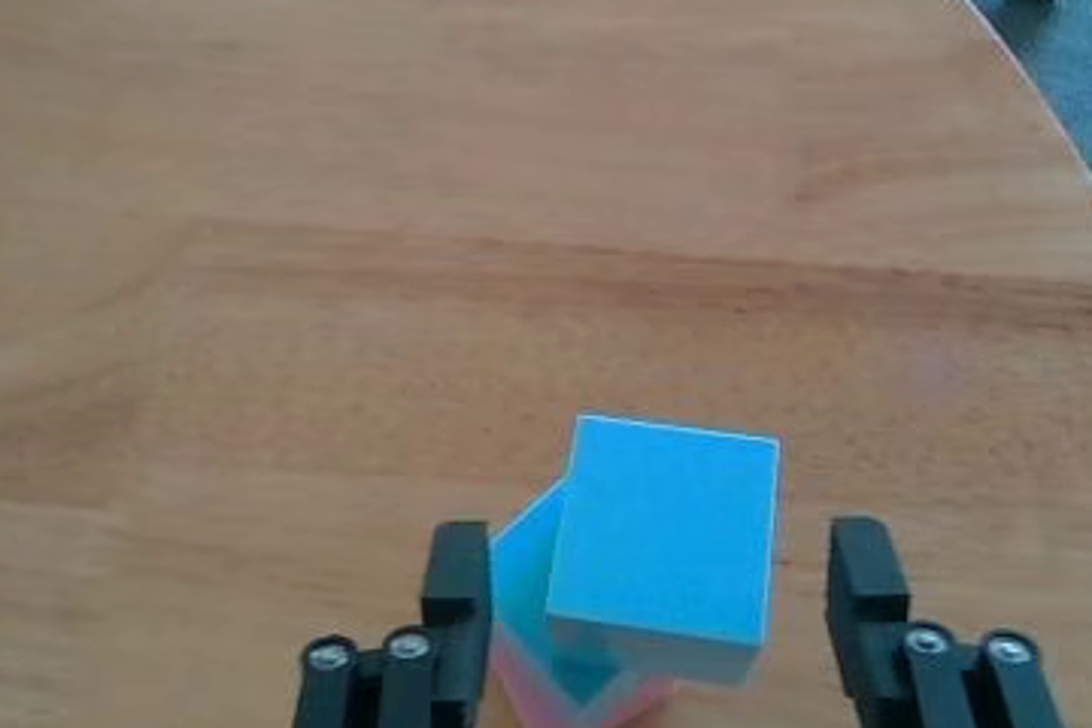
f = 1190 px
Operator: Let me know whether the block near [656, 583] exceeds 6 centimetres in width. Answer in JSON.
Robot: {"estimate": false}
